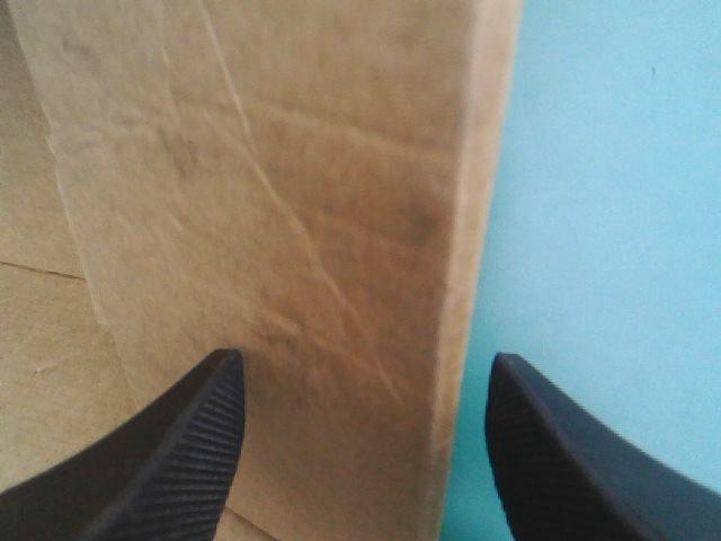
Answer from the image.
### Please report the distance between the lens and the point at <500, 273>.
Looks like 0.235 metres.

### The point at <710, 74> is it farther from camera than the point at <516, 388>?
yes

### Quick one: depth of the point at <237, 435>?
0.116 metres, roughly.

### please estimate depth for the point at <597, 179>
I'd estimate 0.235 metres.

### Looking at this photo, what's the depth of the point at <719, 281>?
Its depth is about 0.218 metres.

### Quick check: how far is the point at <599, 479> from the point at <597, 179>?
roughly 0.184 metres

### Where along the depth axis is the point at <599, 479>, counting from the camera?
0.074 metres from the camera.

